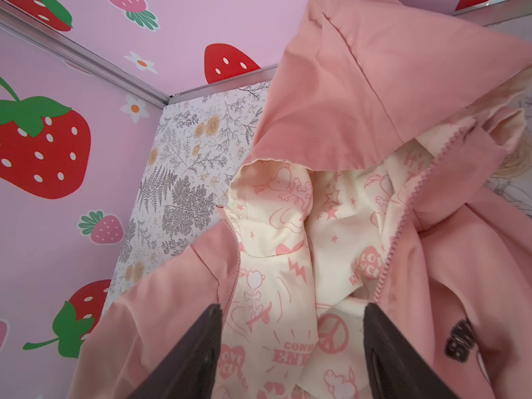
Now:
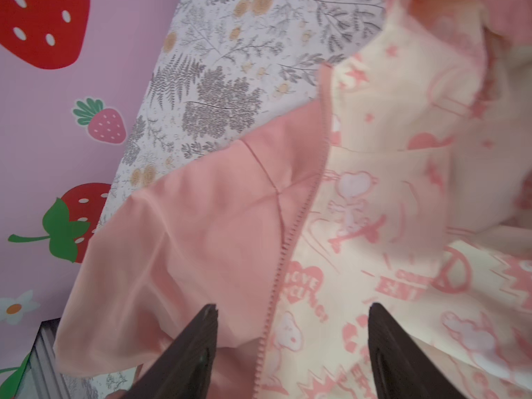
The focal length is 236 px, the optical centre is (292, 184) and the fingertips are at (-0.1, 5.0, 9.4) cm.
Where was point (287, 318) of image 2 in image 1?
[222, 392]
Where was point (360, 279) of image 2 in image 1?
[262, 353]
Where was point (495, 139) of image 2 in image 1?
[338, 235]
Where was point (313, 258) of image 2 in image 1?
[236, 338]
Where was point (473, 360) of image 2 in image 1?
out of view
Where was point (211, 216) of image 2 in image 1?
[170, 311]
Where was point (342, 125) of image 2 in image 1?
[242, 238]
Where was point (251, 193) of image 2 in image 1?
[199, 288]
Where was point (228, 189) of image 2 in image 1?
[182, 287]
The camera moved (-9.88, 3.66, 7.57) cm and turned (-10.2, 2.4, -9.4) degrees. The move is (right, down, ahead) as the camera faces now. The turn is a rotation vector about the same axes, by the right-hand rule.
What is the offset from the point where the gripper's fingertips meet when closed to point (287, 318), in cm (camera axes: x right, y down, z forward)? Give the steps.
Match in image 1: (222, 392)
Lens distortion: small
With the camera's turn undone = (222, 392) rotated by (10.2, -2.4, 9.4) degrees = (194, 317)
Disparity in x = 194 - 287 = -93 px
Pixels from centre = 194 - 292 = -98 px
Depth = (focal length * move right - pixels from centre * move ahead) / disparity = (236 * (-9.88) - (-98) * 7.57) / (-93) = (-2331.68 - (-741.86)) / (-93) = -1589.82 / (-93) = 17.1 cm
Right of the camera ~ -0.4 cm
Down from the camera ~ 9.1 cm
Offset = (right, down, depth) - fingertips = (-0.4, 9.1, 17.1) - (-0.1, 5.0, 9.4) = (-0.3, 4.1, 7.7) cm
Between the fingers? no
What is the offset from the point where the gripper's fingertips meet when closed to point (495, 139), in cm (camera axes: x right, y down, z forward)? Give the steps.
Match in image 1: (338, 235)
Lens distortion: small
With the camera's turn undone = (338, 235) rotated by (10.2, -2.4, 9.4) degrees = (322, 198)
Disparity in x = 322 - 495 = -173 px
Pixels from centre = 322 - 292 = 30 px
Depth = (focal length * move right - pixels from centre * move ahead) / disparity = (236 * (-9.88) - 30 * 7.57) / (-173) = (-2331.68 - 227.1) / (-173) = -2558.78 / (-173) = 14.8 cm
Right of the camera ~ 12.8 cm
Down from the camera ~ -2.6 cm
Offset = (right, down, depth) - fingertips = (12.8, -2.6, 14.8) - (-0.1, 5.0, 9.4) = (12.9, -7.6, 5.4) cm
Between the fingers? no
